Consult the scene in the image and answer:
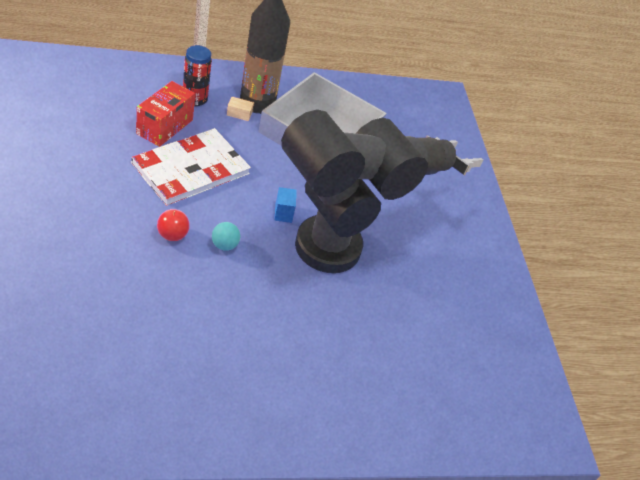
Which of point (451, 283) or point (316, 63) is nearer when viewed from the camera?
point (451, 283)

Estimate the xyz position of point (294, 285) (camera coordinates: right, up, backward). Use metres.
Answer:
(-0.050, -0.090, -1.556)

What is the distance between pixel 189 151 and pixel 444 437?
2.666 ft

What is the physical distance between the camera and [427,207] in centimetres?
177.7

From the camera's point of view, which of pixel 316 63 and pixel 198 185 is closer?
pixel 198 185

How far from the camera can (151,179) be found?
5.411ft

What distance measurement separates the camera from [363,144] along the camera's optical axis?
1397 millimetres

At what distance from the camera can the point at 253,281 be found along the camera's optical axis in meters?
1.544

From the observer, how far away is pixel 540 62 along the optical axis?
13.158ft

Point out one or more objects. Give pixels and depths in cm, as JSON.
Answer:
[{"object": "block", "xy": [240, 109], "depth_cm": 184.0}]

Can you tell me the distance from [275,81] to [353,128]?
0.731 feet

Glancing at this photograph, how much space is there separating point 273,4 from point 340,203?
0.516m

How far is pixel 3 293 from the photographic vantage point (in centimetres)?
141.9

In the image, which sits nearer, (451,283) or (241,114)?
(451,283)

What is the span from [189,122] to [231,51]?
6.121ft

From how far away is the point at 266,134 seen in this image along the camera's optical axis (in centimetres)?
183.1

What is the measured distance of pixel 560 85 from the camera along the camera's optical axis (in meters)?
3.903

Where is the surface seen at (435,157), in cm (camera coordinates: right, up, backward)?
(22.2, 15.9, -151.9)
